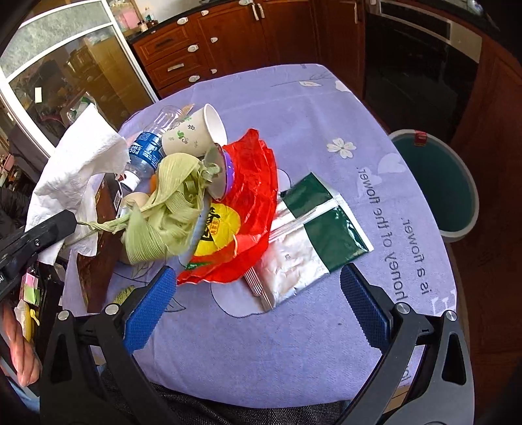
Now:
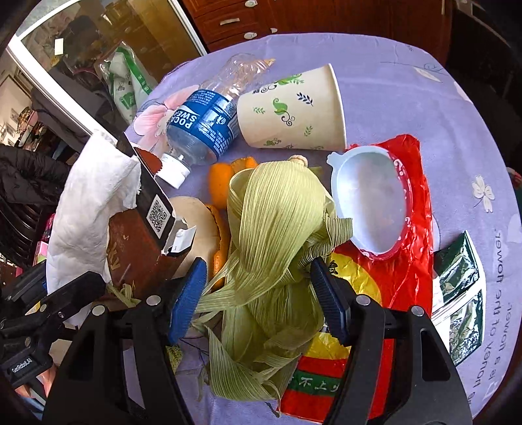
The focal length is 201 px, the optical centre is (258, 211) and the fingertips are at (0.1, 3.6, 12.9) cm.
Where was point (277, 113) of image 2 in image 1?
[179, 138]
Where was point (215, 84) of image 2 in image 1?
[151, 128]
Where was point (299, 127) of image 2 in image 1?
[191, 143]
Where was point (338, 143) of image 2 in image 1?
[212, 146]
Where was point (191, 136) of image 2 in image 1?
[138, 158]
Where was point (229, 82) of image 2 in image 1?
[159, 125]
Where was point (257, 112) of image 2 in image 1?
[170, 140]
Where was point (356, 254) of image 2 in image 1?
[225, 201]
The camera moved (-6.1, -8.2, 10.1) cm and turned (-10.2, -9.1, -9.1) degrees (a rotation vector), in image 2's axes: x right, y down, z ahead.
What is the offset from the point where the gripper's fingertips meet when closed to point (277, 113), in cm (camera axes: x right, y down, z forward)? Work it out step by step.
In image 1: (179, 138)
Lens distortion: too large to triangulate
Estimated depth ≈ 12.9 cm
Right of the camera ≈ 1.3 cm
Down from the camera ≈ -6.9 cm
Offset = (right, down, depth) - fingertips = (1.3, -6.9, 12.9) - (0.1, 3.6, 12.9) = (1.2, -10.5, 0.0) cm
Would closing now pinch that exact spot? no
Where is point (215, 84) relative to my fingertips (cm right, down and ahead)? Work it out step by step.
In image 1: (151, 128)
Lens distortion: too large to triangulate
Estimated depth ≈ 15.5 cm
Right of the camera ≈ -3.9 cm
Down from the camera ≈ -11.7 cm
Offset = (right, down, depth) - fingertips = (-3.9, -11.7, 15.5) - (0.1, 3.6, 12.9) = (-4.0, -15.3, 2.6) cm
Would closing now pinch that exact spot? no
